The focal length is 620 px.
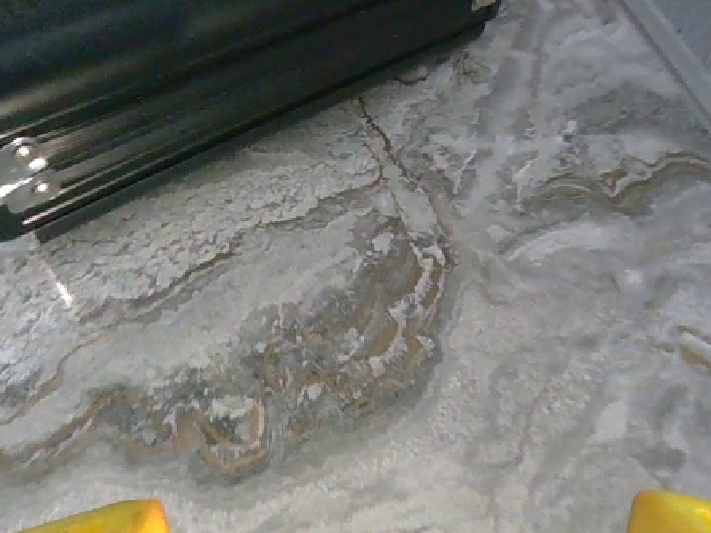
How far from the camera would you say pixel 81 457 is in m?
0.164

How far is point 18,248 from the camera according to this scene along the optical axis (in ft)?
0.574

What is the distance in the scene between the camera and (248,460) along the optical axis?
16.7 cm

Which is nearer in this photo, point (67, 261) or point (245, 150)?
point (67, 261)

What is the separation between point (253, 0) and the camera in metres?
0.174

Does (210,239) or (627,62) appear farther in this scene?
(627,62)

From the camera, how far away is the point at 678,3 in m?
0.335

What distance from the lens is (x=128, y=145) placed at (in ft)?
0.577

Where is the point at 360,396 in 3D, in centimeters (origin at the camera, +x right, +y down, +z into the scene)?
(0.2, 3.8, 17.9)

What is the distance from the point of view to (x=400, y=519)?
0.162m

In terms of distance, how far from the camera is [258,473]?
165 millimetres

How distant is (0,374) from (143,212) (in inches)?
2.50

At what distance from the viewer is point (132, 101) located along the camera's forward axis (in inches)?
6.59

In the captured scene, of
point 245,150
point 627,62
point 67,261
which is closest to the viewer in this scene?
point 67,261

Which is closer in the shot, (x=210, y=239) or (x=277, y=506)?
(x=277, y=506)

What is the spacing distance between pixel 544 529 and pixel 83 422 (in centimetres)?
12.8

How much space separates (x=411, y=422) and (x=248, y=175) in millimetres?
101

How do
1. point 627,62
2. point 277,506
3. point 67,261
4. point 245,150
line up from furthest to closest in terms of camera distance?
point 627,62
point 245,150
point 67,261
point 277,506

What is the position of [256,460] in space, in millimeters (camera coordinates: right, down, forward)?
(-26, 52, 167)

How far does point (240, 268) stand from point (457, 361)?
73mm

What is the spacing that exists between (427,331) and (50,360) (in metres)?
0.109

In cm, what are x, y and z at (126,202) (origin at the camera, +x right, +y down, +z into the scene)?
(-6.9, -1.9, 19.1)

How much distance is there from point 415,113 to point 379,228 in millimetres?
57
